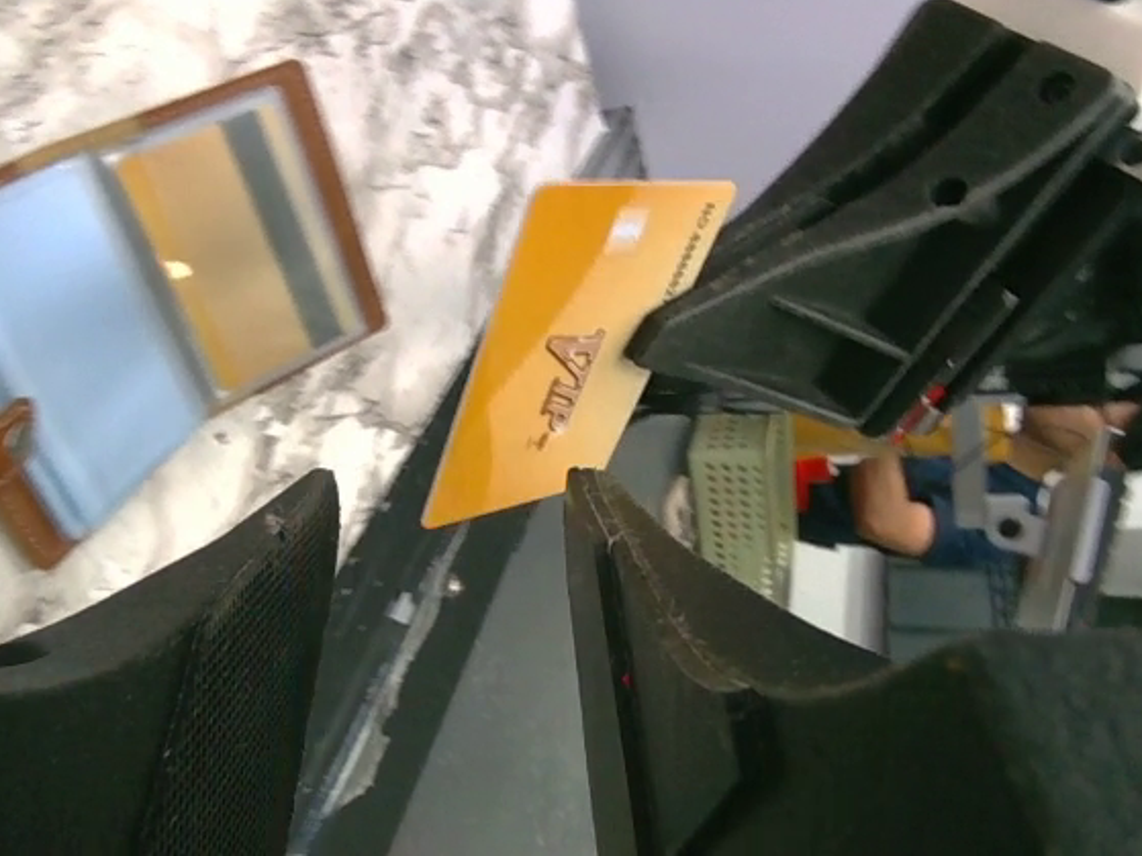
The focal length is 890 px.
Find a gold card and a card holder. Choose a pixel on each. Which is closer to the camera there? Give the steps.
Gold card: pixel (615, 242), depth ≈ 17.3 cm
Card holder: pixel (121, 282), depth ≈ 27.2 cm
Depths: 17.3 < 27.2
Closer to the camera: gold card
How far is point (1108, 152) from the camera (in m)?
0.204
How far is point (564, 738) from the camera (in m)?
0.618
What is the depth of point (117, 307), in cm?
27.0
